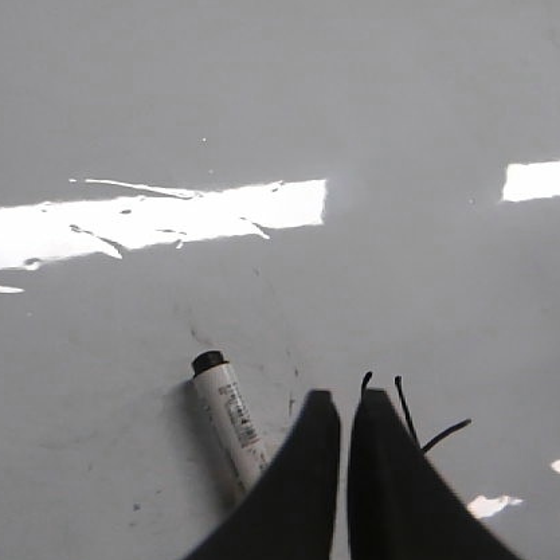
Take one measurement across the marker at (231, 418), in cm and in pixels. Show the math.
Actual size ≈ 1.4 cm
Opposite edges: (213, 427), (247, 412)
Size in pixels = √((247 - 213)² + (427 - 412)²) = 37 px
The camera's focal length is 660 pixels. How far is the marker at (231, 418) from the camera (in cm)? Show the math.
Distance = focal length · actual size / size in pixels = 660 · 1.4 / 37 = 25.0 cm
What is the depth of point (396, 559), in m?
0.067
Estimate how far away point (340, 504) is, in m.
0.094
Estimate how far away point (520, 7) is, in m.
0.480
